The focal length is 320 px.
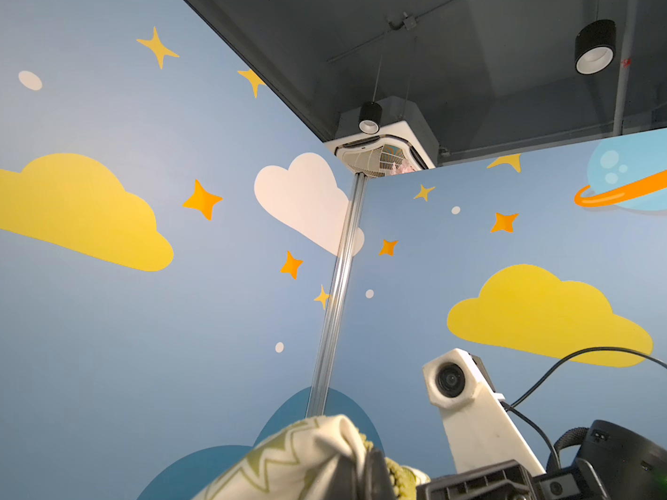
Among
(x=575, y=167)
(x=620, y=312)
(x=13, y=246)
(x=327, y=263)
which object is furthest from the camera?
(x=327, y=263)

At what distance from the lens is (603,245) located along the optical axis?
1.860 feet

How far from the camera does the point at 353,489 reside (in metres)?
0.071

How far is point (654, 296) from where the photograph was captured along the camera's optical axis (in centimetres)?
49.9

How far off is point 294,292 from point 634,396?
0.690m

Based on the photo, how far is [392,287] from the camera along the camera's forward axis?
2.652ft

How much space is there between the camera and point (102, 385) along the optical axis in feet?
1.630

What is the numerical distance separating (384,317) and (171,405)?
19.33 inches

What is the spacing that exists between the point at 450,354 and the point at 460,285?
548 millimetres

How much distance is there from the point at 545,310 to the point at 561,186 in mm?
252

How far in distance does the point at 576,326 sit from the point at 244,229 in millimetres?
679

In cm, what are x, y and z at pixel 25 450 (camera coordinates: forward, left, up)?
(43.1, 41.2, -25.2)

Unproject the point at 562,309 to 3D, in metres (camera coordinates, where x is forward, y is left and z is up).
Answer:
(0.573, -0.448, -0.109)

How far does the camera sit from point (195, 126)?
0.610 metres

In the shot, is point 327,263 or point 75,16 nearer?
point 75,16

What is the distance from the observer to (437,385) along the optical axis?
0.202m

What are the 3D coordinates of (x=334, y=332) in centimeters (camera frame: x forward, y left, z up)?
(85.4, -0.6, -21.6)

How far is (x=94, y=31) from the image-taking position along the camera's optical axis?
0.505 m

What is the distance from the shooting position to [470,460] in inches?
7.08

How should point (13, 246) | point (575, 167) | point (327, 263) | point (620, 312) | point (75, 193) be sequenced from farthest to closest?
point (327, 263)
point (575, 167)
point (620, 312)
point (75, 193)
point (13, 246)

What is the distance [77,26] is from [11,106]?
0.138m

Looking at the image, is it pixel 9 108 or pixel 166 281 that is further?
pixel 166 281

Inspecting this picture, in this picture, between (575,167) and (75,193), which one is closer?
(75,193)
